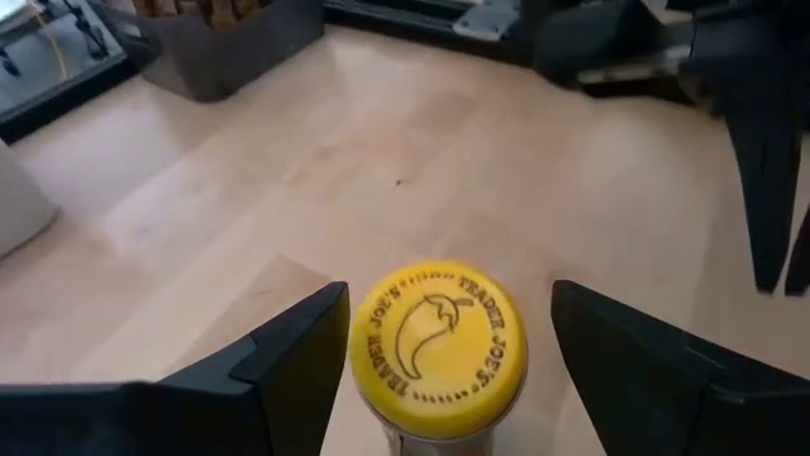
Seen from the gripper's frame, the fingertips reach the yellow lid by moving zero centimetres to the left, zero centimetres down and two centimetres back.
